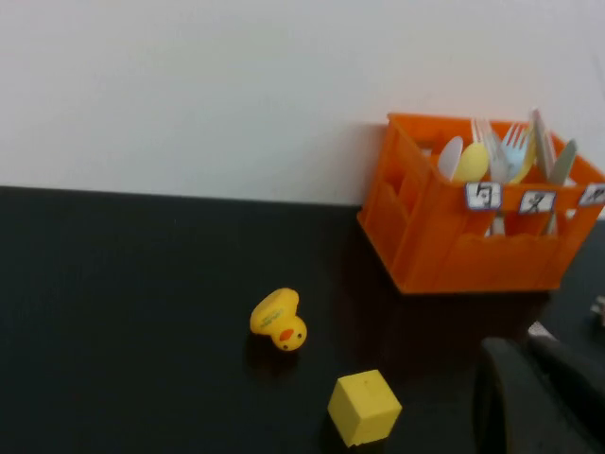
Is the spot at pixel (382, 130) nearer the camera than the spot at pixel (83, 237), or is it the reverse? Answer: The spot at pixel (83, 237).
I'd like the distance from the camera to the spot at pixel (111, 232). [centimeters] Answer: 57.1 centimeters.
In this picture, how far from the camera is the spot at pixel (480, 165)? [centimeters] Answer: 50.9 centimeters.
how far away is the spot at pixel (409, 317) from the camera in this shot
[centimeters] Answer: 56.3 centimeters.
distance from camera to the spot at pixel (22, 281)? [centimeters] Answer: 49.2 centimeters.
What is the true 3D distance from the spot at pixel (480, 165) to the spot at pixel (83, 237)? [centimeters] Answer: 37.8 centimeters.
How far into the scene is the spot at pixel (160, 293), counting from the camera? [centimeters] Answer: 51.4 centimeters.
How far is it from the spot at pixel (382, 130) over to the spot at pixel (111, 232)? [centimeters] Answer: 31.6 centimeters.
